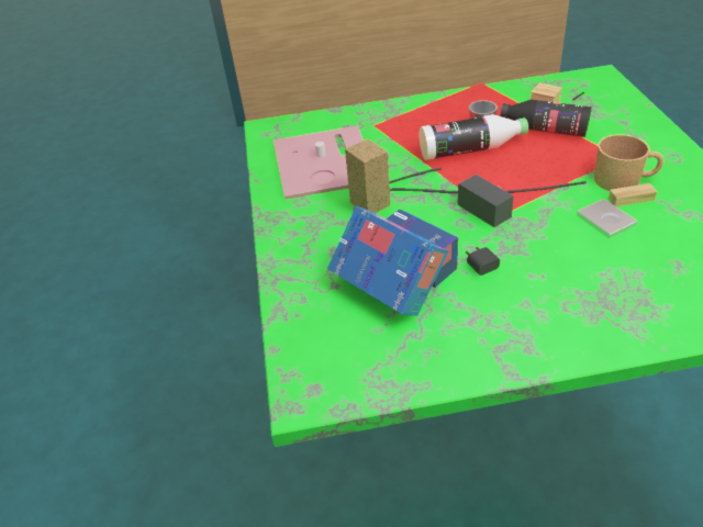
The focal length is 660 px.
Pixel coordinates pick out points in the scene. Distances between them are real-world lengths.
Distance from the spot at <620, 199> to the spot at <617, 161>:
2.4 in
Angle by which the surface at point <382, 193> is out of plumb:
0°
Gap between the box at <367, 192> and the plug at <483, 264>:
7.1 in
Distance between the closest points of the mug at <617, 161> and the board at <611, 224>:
1.4 in
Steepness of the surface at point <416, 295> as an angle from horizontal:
89°
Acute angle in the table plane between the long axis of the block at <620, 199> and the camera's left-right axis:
9°
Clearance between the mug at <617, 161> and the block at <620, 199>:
0.3 in
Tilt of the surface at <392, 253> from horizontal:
46°
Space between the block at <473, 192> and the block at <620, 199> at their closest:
6.7 in
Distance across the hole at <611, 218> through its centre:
1.1 in
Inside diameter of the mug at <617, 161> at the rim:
3.0 in
